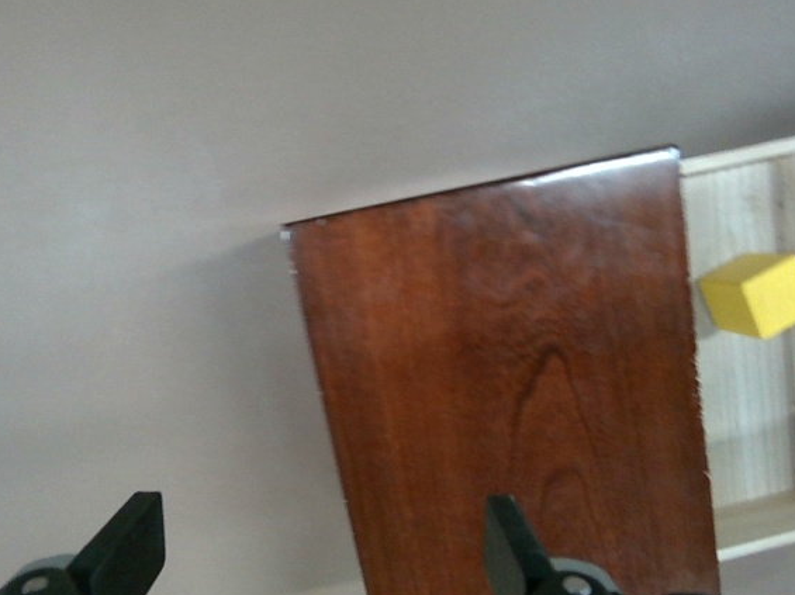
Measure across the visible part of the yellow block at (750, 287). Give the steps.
Real size ≈ 7.0 cm
Edges: (750, 253), (750, 336)
Size in pixels = 336 − 253 = 83 px
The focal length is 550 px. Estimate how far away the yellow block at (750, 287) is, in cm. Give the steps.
Distance = focal length × real size / size in pixels = 550 × 7.0 / 83 = 46.4 cm
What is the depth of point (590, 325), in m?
0.366
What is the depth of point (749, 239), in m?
0.465
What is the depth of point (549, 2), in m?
0.533
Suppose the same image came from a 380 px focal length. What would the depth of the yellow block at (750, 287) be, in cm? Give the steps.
Distance = focal length × real size / size in pixels = 380 × 7.0 / 83 = 32.0 cm
